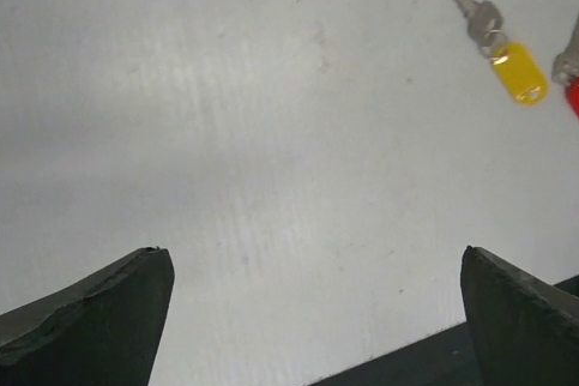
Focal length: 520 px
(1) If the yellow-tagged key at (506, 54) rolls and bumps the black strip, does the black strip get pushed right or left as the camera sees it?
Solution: left
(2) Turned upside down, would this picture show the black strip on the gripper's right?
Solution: no
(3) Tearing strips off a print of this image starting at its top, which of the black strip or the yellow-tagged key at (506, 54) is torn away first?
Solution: the yellow-tagged key
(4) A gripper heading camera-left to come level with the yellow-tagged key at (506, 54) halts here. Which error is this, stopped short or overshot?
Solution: overshot
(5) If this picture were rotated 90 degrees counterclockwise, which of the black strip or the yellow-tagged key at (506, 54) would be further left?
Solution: the yellow-tagged key
